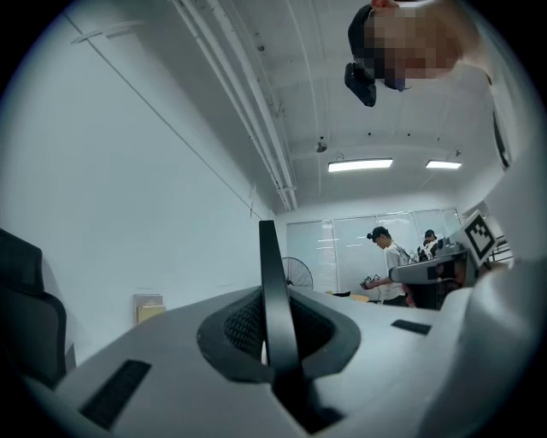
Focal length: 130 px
hey which is further back, the surface at [291, 130] or the surface at [301, 177]
A) the surface at [301, 177]
B) the surface at [291, 130]
A
what depth is the surface at [227, 200] at
A) 0.63 m
B) 0.95 m
C) 1.45 m
C
Tell me how far into the scene the surface at [348, 239] sits, measured from the camera.
A) 2.70 m
B) 4.10 m
A
depth from camera for the surface at [380, 170]
A) 1.01 m
B) 2.94 m
C) 1.73 m
D) 0.59 m
B
Find the depth of the surface at [314, 182].
A) 5.19 m
B) 3.45 m
B
Tell me if the surface at [247, 223] is nearer to the camera than 3 m.
A) Yes
B) No
A
